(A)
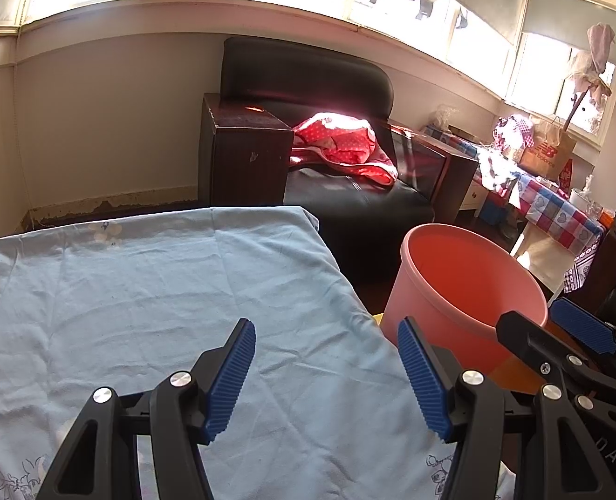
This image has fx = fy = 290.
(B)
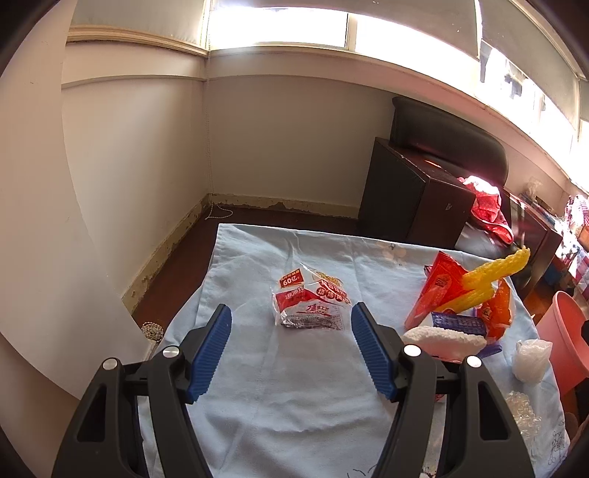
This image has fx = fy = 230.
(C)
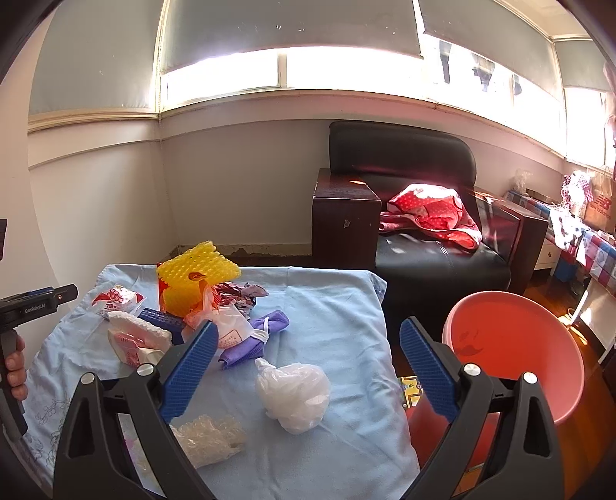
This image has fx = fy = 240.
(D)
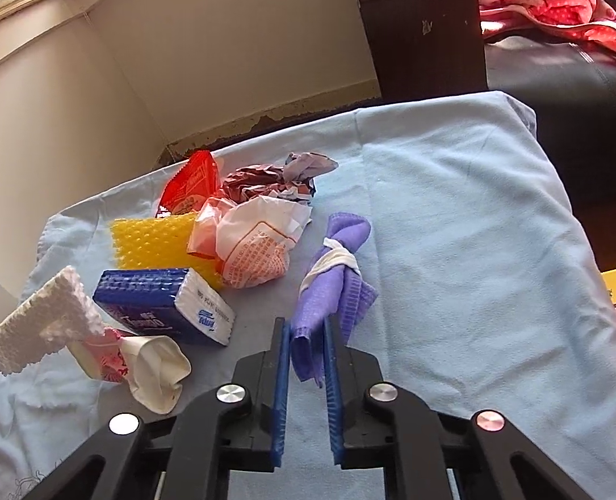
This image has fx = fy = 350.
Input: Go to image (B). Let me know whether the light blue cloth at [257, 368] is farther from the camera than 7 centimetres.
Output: Yep
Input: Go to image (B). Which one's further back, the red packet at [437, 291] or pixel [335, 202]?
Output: pixel [335, 202]
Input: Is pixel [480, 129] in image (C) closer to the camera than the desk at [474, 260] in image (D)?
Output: Nope
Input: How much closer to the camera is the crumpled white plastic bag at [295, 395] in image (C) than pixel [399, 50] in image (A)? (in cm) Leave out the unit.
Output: 106.3
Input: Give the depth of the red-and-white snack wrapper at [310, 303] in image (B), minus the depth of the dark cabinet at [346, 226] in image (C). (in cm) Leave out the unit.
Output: -42.0
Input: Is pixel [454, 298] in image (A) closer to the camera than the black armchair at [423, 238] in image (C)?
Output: Yep
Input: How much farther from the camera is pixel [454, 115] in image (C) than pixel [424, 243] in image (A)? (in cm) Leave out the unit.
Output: 60.1
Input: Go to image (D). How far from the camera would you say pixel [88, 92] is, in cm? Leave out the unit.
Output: 98.6
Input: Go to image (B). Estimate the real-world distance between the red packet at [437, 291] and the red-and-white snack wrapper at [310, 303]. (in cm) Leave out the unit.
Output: 13.6
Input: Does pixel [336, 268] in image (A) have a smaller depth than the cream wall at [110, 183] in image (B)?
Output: Yep
